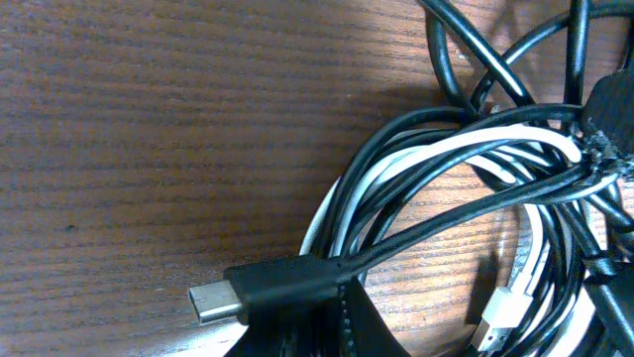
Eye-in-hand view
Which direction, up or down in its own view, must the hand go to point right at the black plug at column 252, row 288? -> Up, toward the black plug at column 252, row 288.
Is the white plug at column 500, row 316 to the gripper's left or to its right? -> right
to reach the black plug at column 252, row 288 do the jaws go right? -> Nope.
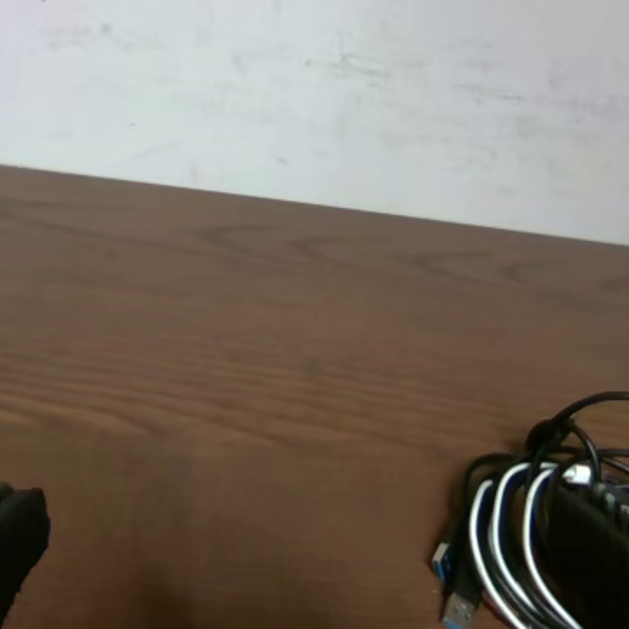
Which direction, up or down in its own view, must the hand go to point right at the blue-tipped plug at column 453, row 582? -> Down, toward the blue-tipped plug at column 453, row 582.
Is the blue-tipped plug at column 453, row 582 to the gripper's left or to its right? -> right
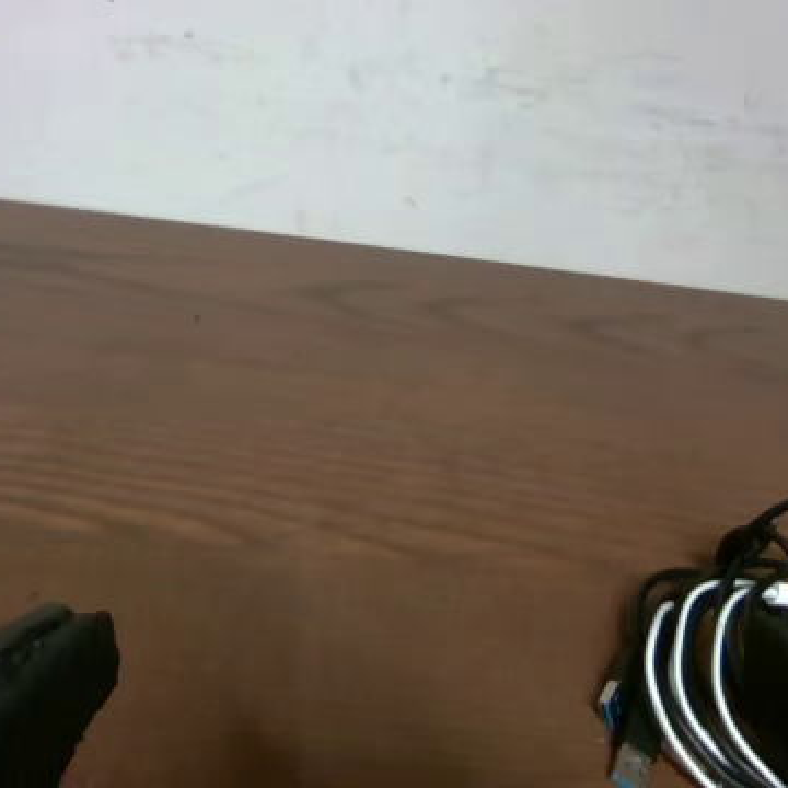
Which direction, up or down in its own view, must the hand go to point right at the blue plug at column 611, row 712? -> Down, toward the blue plug at column 611, row 712.
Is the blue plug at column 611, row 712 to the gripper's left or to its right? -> right
